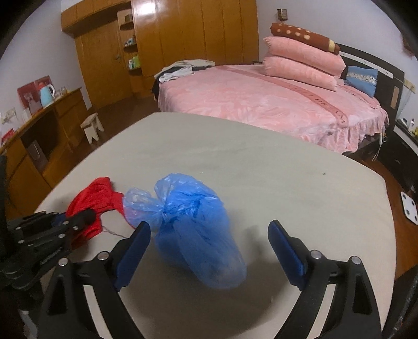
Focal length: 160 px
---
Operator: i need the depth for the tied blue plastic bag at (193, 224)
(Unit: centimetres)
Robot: 12.4 cm
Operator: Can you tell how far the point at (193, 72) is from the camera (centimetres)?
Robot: 112.7 cm
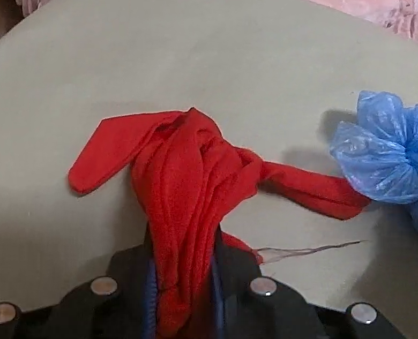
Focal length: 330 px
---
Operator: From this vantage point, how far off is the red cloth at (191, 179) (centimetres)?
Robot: 11.2 cm
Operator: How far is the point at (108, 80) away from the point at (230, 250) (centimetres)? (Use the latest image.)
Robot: 13.5 cm
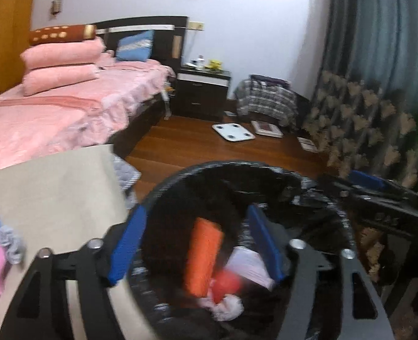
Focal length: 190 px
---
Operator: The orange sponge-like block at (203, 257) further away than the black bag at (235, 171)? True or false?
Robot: false
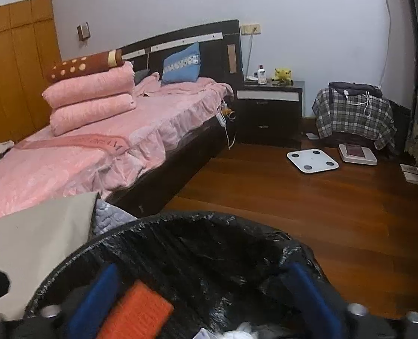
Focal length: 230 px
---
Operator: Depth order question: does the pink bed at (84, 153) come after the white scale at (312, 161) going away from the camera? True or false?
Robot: false
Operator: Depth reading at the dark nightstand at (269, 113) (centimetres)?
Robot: 160.2 cm
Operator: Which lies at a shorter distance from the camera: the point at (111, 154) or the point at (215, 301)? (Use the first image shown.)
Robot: the point at (215, 301)
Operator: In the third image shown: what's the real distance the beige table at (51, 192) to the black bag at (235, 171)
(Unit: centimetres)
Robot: 34.2 cm
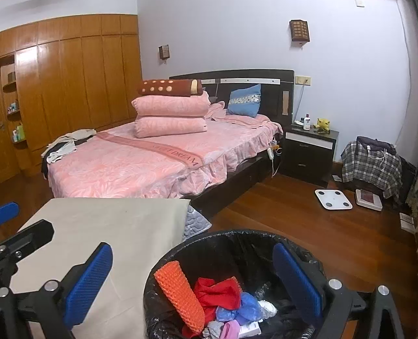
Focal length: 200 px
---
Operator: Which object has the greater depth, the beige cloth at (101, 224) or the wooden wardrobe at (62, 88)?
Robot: the wooden wardrobe
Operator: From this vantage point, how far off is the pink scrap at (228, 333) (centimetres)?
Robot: 30.1 cm
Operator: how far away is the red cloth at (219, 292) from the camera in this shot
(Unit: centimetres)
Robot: 38.2 cm
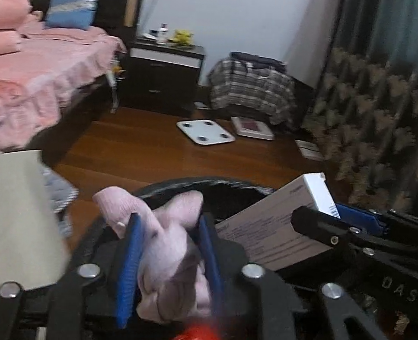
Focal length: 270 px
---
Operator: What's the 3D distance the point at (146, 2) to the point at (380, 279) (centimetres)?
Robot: 214.2 cm
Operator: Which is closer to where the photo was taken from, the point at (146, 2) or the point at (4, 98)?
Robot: the point at (4, 98)
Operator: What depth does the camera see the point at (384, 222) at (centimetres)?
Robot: 16.0 cm
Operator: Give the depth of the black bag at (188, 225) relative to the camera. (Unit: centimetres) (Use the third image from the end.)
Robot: 30.5 cm
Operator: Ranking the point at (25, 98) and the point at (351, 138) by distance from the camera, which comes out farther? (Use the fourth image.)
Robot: the point at (25, 98)
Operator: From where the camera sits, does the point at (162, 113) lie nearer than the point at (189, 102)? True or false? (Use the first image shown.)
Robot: true
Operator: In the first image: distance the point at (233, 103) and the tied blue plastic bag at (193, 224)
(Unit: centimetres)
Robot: 49.5 cm
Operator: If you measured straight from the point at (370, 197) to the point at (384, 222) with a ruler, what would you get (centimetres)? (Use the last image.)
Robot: 123.1 cm
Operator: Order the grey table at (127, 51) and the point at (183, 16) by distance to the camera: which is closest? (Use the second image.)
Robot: the grey table at (127, 51)
